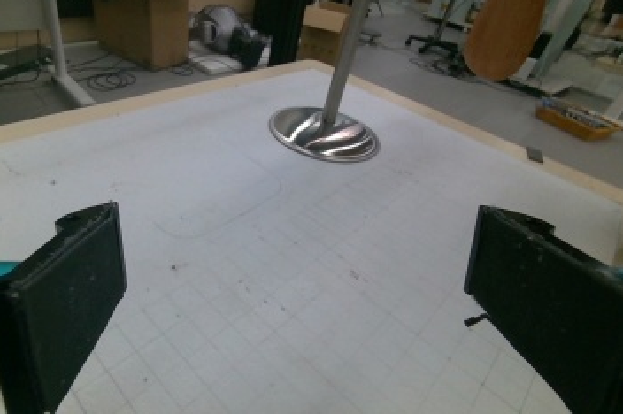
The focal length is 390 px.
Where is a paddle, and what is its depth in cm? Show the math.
Location: (505, 29)
Opposite edges: (477, 19), (533, 41)
Size in pixels = √((533 − 477)² + (41 − 19)²) = 60 px
True size ≈ 5.2 cm
Depth = focal length × true size / size in pixels = 390 × 5.2 / 60 = 33.8 cm
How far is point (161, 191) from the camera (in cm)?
36.9
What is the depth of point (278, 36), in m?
1.58
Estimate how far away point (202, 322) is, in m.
0.26
